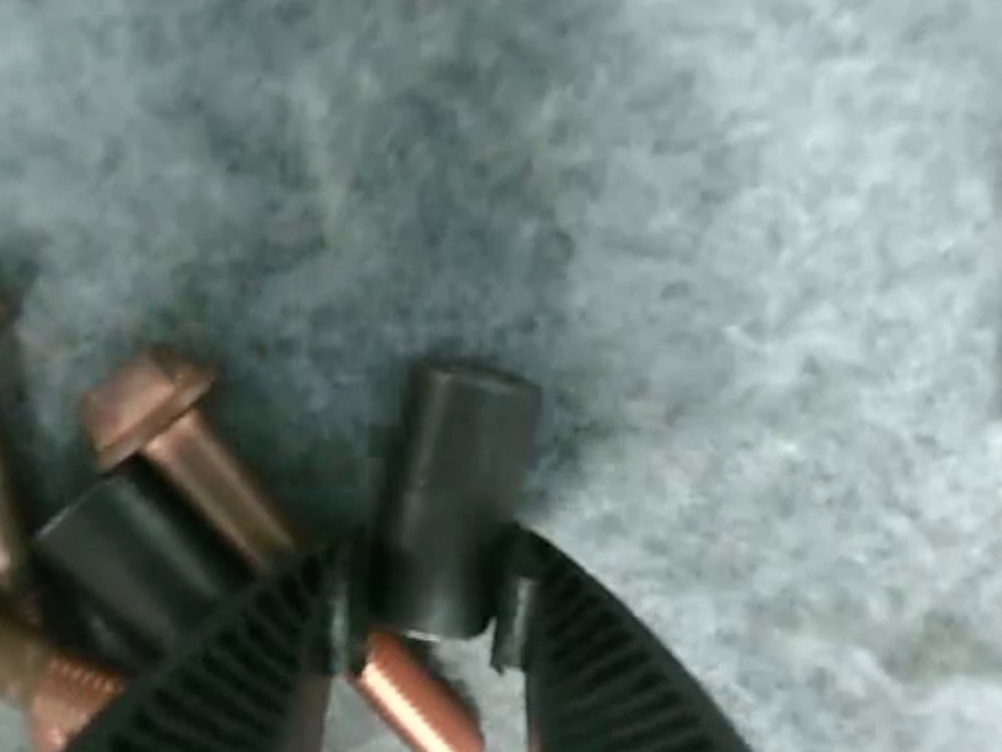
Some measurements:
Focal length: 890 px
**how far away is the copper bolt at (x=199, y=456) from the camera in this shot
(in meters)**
Approx. 0.114 meters

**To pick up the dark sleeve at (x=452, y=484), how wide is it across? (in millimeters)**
Approx. 17 millimeters

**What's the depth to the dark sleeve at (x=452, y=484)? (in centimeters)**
Approx. 11.0 centimeters

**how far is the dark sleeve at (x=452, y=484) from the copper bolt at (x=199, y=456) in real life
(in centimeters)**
Approx. 3.3 centimeters

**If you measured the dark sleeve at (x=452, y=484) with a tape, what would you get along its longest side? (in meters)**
Approx. 0.035 meters

